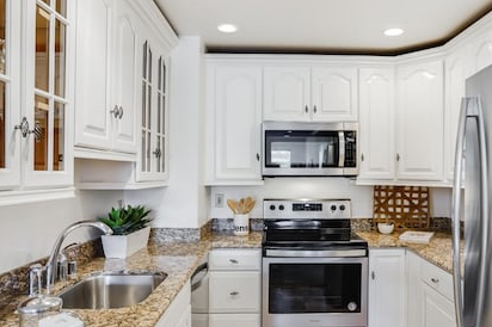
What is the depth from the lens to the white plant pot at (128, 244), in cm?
227.7
